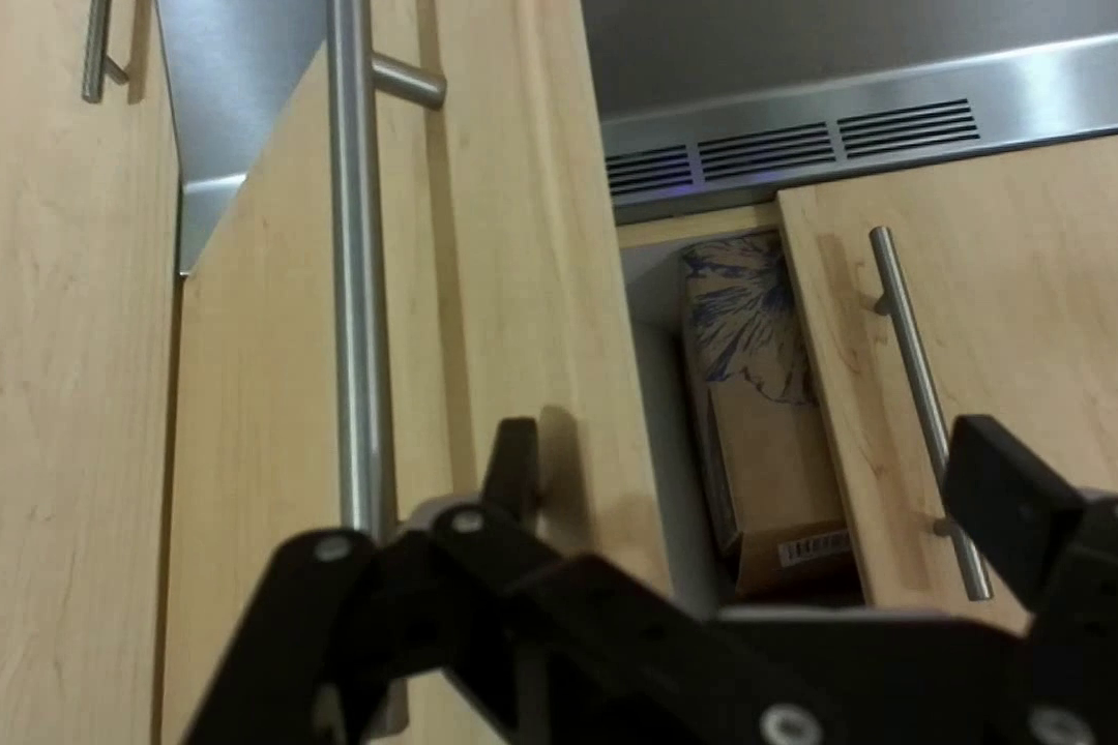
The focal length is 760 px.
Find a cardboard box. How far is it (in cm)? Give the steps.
Position in the image: (774, 446)
Edge pixels: (714, 240), (793, 584)
Size in the image = sqrt((793 - 714)**2 + (584 - 240)**2) = 353 px
Actual size ~ 22.5 cm
Distance = focal length * actual size / size in the image = 760 * 22.5 / 353 = 48.4 cm
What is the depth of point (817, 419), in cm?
45.1
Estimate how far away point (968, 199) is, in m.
0.47
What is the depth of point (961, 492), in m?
0.16
